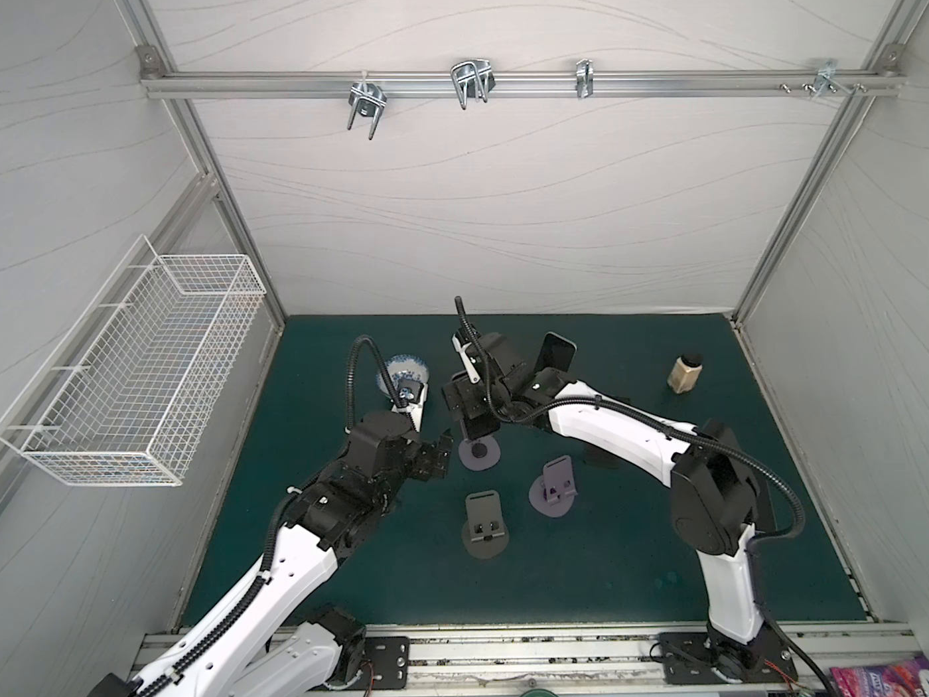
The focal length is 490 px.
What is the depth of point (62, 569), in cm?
63.3
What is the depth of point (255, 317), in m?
0.789
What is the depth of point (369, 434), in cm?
55.6
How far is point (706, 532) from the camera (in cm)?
51.7
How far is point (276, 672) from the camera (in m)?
0.547
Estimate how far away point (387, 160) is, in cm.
94.5
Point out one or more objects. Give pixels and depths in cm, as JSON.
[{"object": "white wire basket", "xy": [128, 395], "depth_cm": 69.4}, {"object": "metal hook ring", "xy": [583, 85], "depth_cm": 79.8}, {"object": "aluminium overhead rail", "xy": [503, 83], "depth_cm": 80.2}]
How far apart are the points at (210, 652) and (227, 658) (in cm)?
1.5
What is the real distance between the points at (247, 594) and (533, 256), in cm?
90.6
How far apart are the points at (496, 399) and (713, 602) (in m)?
0.392
